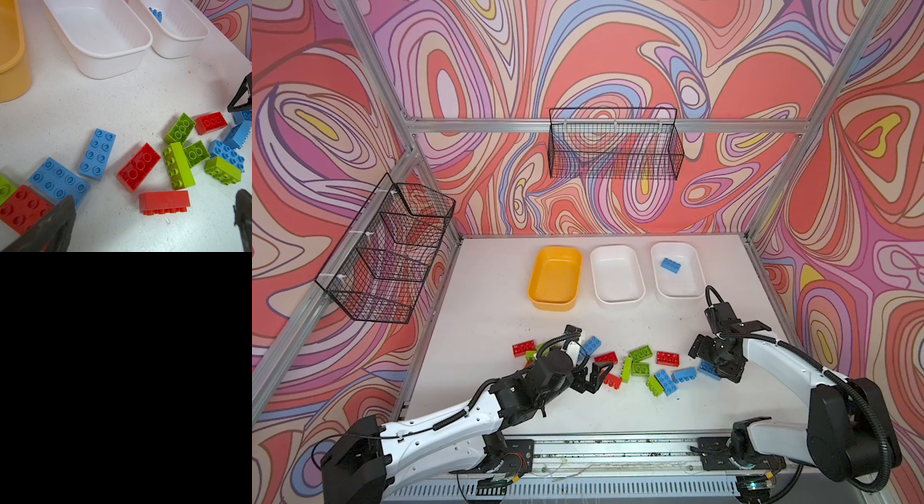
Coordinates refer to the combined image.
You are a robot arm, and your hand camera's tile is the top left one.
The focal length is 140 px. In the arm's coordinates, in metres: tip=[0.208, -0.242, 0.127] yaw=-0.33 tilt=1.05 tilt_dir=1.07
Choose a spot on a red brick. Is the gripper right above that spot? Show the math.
Red brick: at (164, 202)
Where the gripper would land: (116, 212)
Offset right in the picture: about 0.058 m
Offset up in the picture: about 0.010 m
Picture right, in the arm's axes = (cos(yaw), sin(yaw)) = (cos(-0.33), sin(-0.33)) = (0.946, -0.324)
Picture up, in the arm's axes = (-sin(yaw), cos(yaw)) = (0.324, 0.946)
Move = offset right * picture right + offset up * picture up = 0.058 * (0.946, -0.324) + 0.010 * (0.324, 0.946) = (0.058, -0.009) m
New position = tip + move = (0.208, -0.242) + (0.058, -0.009) = (0.266, -0.251) m
Length of the move = sqrt(0.058^2 + (-0.009)^2) = 0.059 m
Lined up (within 0.02 m)? 0.059 >= 0.02, so no
